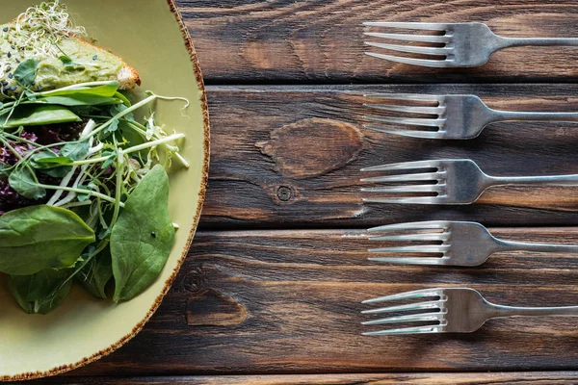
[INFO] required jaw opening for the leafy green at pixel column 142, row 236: 3.2 cm
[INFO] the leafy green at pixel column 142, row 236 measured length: 7.3 cm
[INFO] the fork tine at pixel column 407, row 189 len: 4.8 cm
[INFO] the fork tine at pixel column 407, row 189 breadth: 0.4 cm
